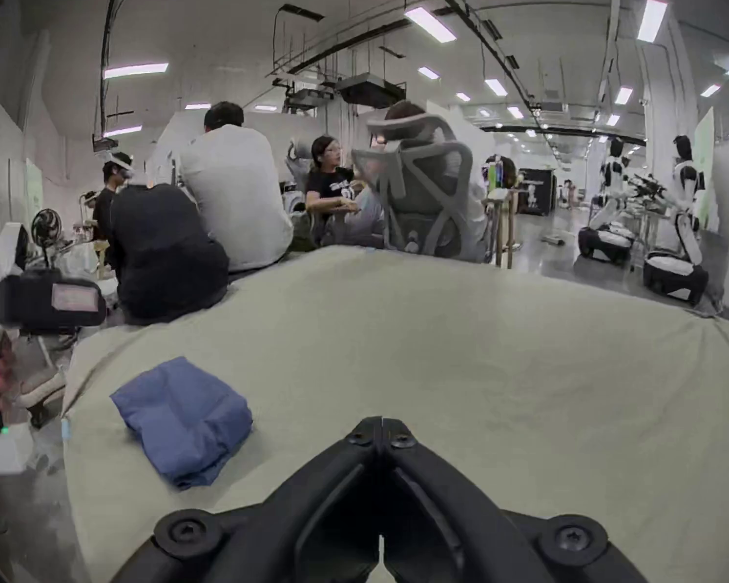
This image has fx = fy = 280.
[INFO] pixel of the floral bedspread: no floral bedspread in this image
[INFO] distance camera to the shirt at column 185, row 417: 27.5 cm
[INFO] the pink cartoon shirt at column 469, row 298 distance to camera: not in the image
